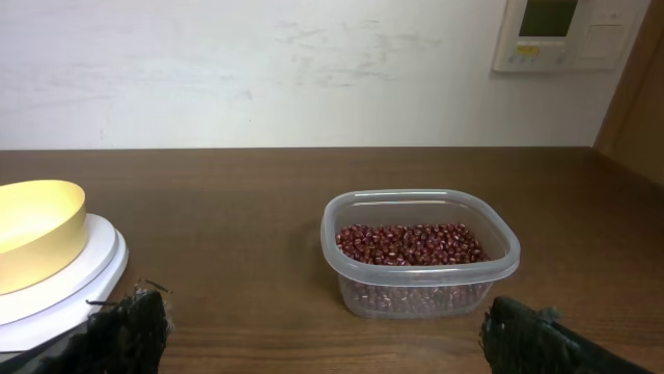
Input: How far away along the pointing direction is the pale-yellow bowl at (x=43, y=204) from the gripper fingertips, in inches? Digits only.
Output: 8.5
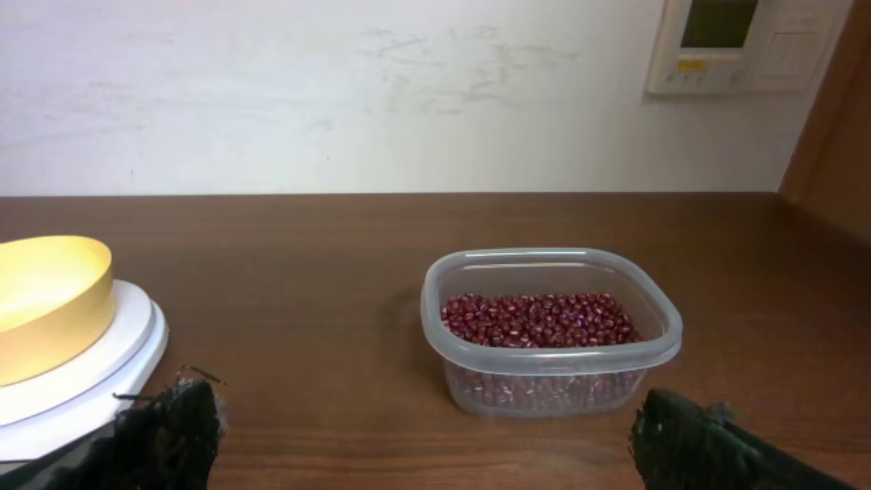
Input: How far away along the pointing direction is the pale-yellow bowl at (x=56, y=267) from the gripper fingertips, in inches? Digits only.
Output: 8.5
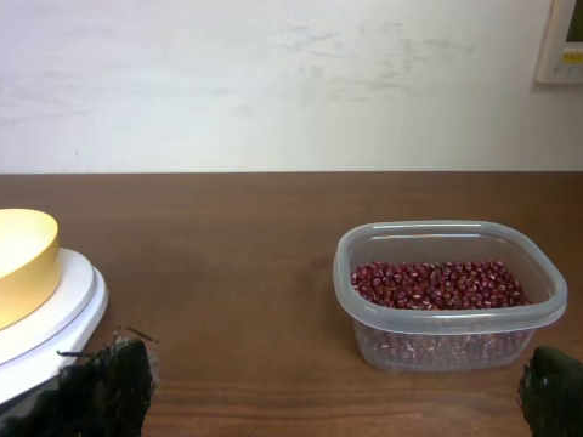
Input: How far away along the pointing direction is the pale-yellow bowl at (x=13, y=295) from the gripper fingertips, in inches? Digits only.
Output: 5.7
